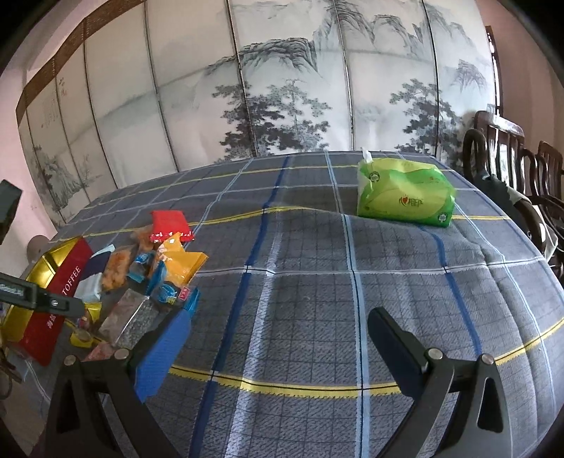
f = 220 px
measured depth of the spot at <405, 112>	77.6 centimeters
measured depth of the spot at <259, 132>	92.6 centimeters
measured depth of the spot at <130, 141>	96.5 centimeters
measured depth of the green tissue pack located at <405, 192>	22.3 centimeters
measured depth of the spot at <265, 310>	17.4 centimeters
